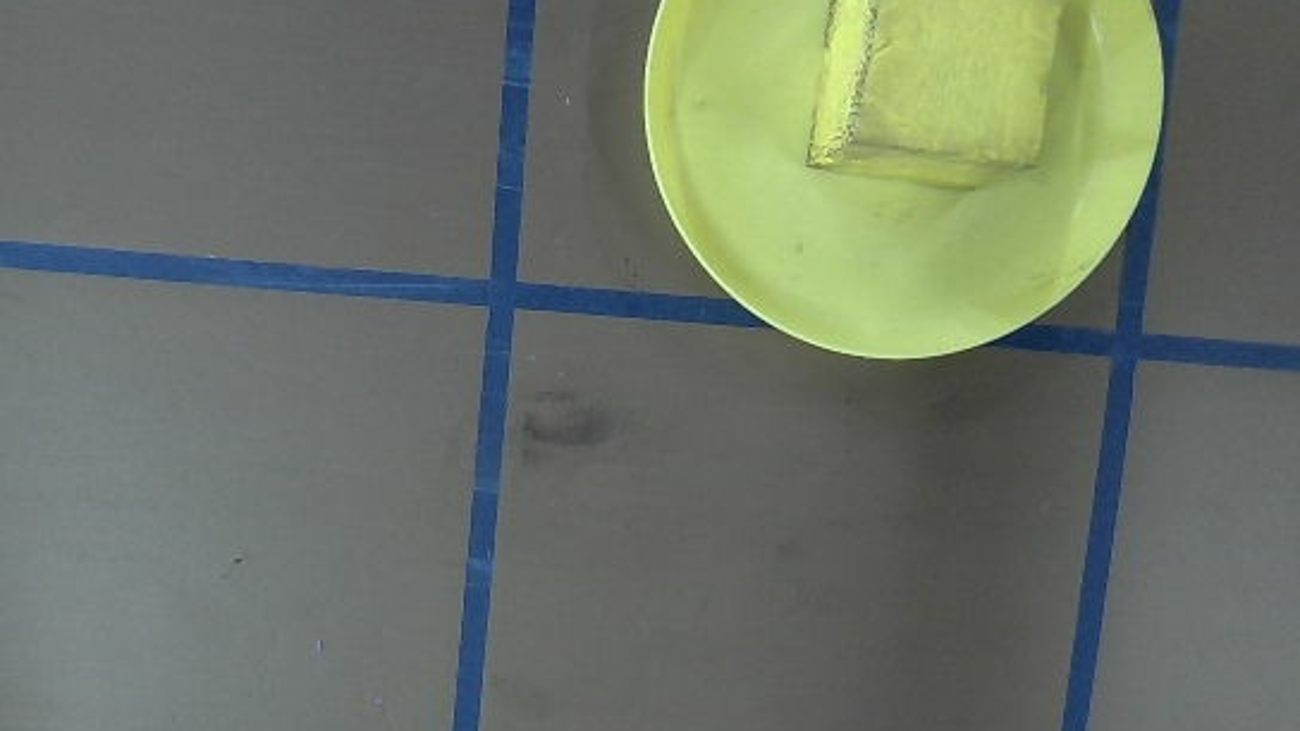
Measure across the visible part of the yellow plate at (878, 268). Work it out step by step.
True size: about 18.4 cm
Edge pixels: (646, 117), (1160, 117)
Size in pixels = 1160 - 646 = 514 px
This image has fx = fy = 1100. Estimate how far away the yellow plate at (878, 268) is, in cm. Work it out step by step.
Distance = focal length * true size / size in pixels = 1100 * 18.4 / 514 = 39.4 cm
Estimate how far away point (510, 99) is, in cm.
40.7
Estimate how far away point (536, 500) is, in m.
0.422
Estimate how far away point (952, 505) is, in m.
0.424
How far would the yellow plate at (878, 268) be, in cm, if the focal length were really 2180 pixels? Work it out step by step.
Distance = focal length * true size / size in pixels = 2180 * 18.4 / 514 = 78.0 cm
